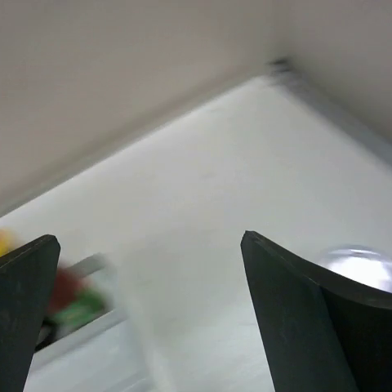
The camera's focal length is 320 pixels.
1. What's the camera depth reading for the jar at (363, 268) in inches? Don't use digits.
thirteen inches
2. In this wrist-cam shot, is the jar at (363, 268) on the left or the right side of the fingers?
right
